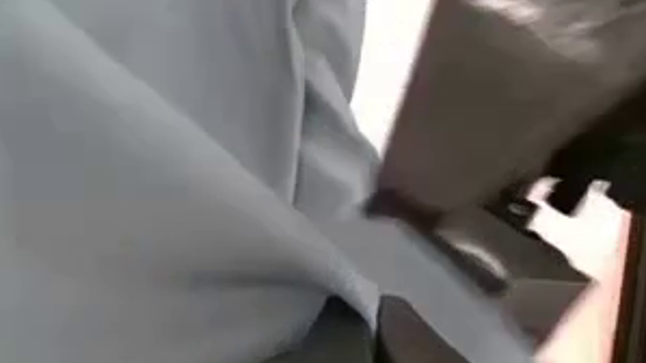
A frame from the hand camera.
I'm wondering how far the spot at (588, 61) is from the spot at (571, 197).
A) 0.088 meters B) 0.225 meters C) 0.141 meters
A
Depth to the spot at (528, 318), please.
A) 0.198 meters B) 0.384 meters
A
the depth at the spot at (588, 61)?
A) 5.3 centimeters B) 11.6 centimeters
B
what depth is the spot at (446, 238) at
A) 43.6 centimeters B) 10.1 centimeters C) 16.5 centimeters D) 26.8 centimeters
C
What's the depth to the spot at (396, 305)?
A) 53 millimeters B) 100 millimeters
B
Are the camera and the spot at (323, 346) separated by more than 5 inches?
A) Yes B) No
B
